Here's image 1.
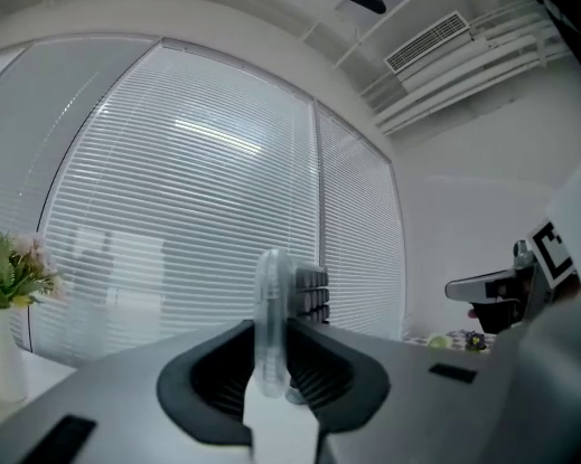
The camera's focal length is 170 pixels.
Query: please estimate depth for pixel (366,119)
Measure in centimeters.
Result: Approximately 139.6 centimeters
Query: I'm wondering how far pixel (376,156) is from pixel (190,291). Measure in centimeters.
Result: Approximately 162.1 centimeters
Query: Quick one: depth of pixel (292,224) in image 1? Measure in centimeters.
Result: Approximately 69.6 centimeters
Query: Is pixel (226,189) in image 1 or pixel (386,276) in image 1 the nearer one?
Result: Pixel (226,189) in image 1
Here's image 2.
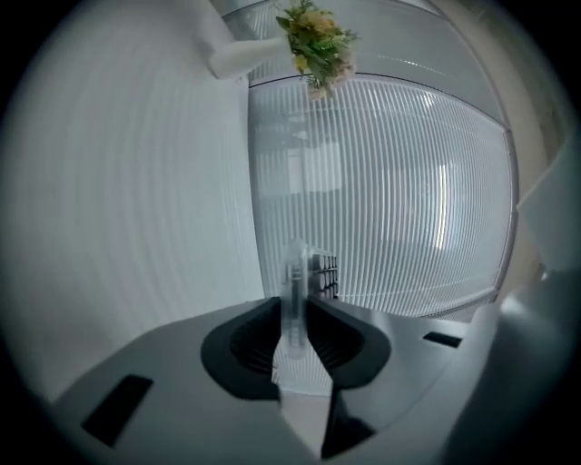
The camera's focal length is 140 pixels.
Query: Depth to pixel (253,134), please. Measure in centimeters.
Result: Approximately 42.3 centimeters
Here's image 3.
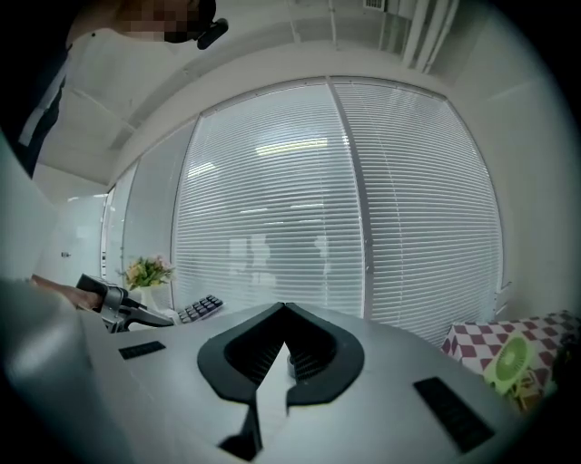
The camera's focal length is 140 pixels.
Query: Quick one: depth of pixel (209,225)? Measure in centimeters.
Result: Approximately 64.4 centimeters
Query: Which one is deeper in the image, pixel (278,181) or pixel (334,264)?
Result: Pixel (278,181)
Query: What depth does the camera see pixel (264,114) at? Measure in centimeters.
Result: Approximately 66.1 centimeters
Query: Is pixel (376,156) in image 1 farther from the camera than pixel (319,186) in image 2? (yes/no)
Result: Yes
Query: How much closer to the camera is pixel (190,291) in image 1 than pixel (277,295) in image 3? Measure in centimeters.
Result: 11.2 centimeters
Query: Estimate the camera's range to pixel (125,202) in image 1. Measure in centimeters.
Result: Approximately 35.4 centimeters
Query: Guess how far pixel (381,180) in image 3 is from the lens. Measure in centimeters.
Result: Approximately 50.1 centimeters
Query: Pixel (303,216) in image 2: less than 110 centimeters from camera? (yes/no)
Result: Yes
